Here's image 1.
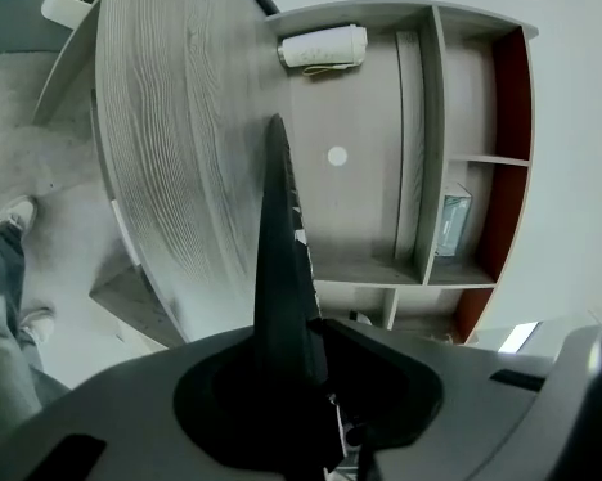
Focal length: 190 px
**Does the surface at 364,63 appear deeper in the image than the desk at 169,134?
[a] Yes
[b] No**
[a] Yes

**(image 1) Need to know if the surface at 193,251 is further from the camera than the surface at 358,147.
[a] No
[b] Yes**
[a] No

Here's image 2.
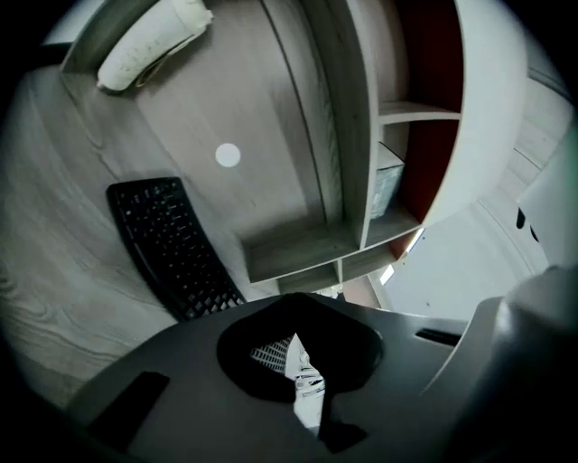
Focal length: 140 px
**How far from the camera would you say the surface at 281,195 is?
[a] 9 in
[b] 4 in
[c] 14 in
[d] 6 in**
[c] 14 in

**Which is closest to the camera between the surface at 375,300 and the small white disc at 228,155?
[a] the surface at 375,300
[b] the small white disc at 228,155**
[b] the small white disc at 228,155

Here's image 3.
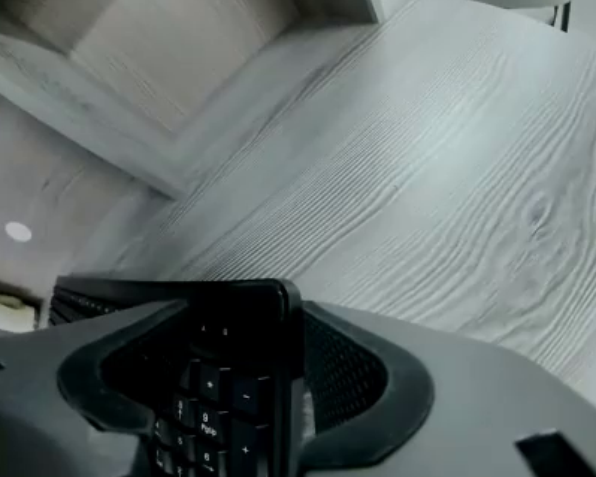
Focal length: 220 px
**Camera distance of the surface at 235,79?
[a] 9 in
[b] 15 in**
[a] 9 in

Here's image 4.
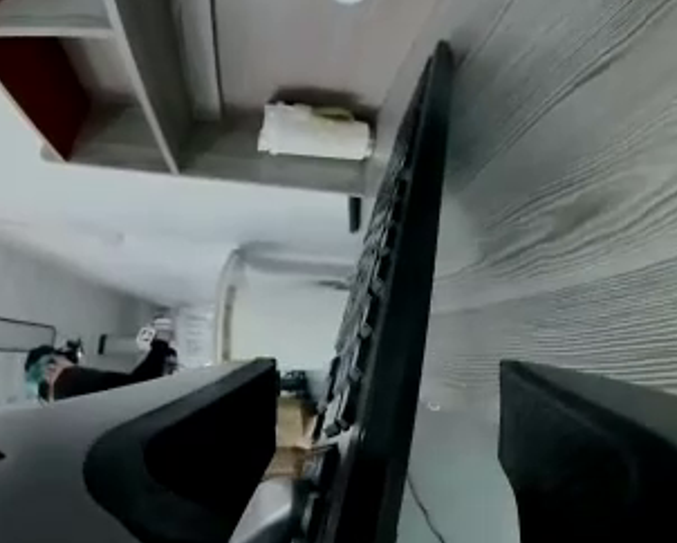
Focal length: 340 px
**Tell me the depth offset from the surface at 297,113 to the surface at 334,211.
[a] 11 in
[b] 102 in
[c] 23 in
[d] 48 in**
[c] 23 in

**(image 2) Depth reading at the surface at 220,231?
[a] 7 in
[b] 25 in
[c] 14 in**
[c] 14 in

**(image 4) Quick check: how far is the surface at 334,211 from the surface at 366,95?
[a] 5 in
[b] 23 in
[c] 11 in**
[b] 23 in

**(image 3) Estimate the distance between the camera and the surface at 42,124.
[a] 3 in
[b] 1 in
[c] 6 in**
[c] 6 in

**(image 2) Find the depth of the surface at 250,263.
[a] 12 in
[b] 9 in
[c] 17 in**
[c] 17 in

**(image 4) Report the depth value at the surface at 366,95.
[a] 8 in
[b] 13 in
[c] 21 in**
[c] 21 in

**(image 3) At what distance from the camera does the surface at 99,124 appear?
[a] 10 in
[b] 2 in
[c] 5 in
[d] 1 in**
[c] 5 in

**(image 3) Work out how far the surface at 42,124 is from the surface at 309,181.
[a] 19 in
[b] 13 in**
[b] 13 in

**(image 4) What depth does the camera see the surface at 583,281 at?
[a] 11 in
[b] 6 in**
[b] 6 in

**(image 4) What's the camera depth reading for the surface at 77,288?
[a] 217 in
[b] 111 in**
[b] 111 in

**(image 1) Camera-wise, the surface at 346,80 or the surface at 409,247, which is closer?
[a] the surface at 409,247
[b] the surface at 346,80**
[b] the surface at 346,80

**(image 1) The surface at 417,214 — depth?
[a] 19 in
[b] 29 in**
[a] 19 in

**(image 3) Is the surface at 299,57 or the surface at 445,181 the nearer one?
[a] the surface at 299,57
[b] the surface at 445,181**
[b] the surface at 445,181

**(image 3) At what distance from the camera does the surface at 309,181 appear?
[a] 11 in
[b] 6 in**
[b] 6 in

